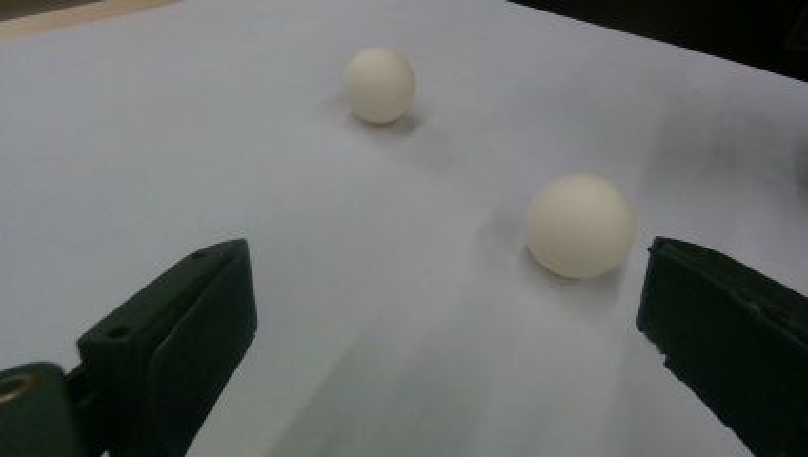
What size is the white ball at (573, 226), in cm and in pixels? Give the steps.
Actual span ≈ 3.7 cm
Edges: (525, 226), (633, 226)
Apparent span = 633 - 525 = 108 px
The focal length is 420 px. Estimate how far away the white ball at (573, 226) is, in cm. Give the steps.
Distance from the camera = focal length × actual span / apparent span = 420 × 3.7 / 108 = 14.4 cm
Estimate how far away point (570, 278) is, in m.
0.17
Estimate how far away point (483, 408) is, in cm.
13.0
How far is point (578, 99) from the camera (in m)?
0.28
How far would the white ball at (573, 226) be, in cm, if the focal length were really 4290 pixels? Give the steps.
Distance from the camera = focal length × actual span / apparent span = 4290 × 3.7 / 108 = 147.0 cm
